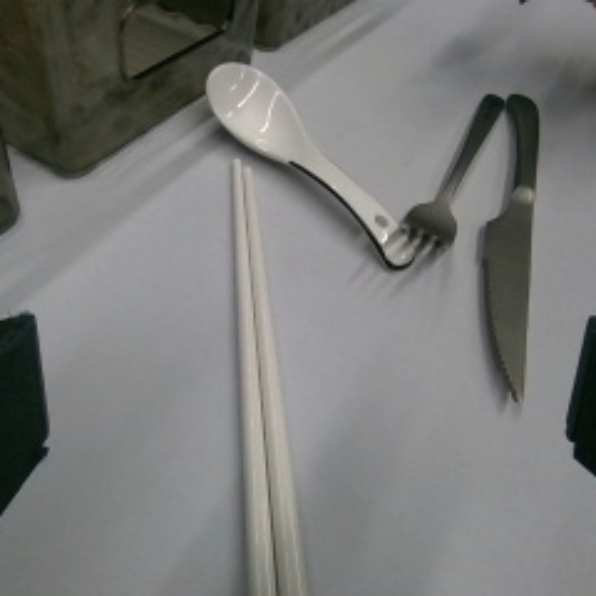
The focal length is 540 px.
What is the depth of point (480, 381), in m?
0.194
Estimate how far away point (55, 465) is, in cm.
15.6
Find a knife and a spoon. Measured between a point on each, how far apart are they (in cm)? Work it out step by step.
Knife: pixel (507, 229), depth ≈ 24.5 cm
Spoon: pixel (252, 105), depth ≈ 26.9 cm
Difference in the image plane ≈ 13.4 cm
Depth difference = 26.9 - 24.5 = 2.4 cm
Distance = √(difference in the image plane² + depth difference²) = √(13.4² + 2.4²) = 13.6 cm
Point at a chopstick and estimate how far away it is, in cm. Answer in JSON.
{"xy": [274, 552], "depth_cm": 14.9}
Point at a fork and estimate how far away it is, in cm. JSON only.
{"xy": [428, 224], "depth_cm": 24.2}
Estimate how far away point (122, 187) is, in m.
0.237
